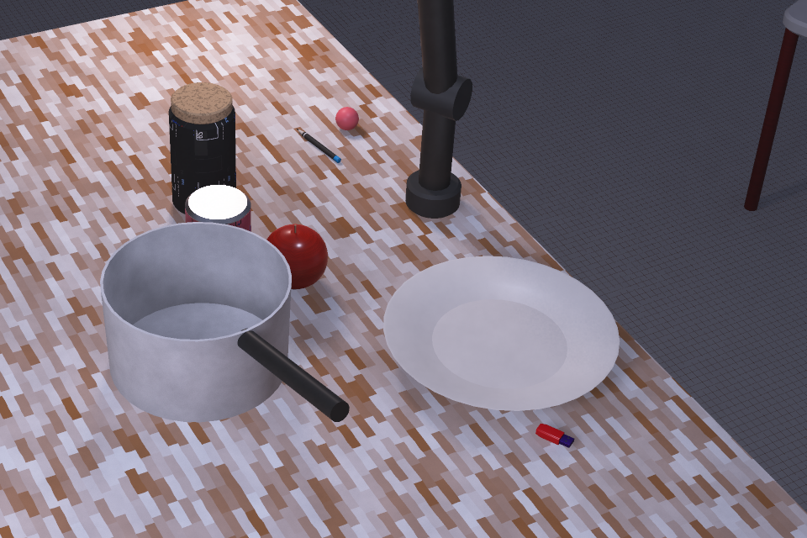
[request] What distance separates the jar @ 201,139 from the camera (m)? No need to be exact.
[reply] 1.9 meters.
[request] Could you work out the distance between the jar @ 201,139 and the plate @ 501,333 (m)? No need to be exact.
[reply] 0.4 meters.
[request] please estimate depth for the pen @ 320,146
Give it in m. No need to be exact.
[reply] 2.1 meters.
[request] How much distance separates the camera from the pot @ 200,303 (m)? No need to be exact.
[reply] 1.8 meters.
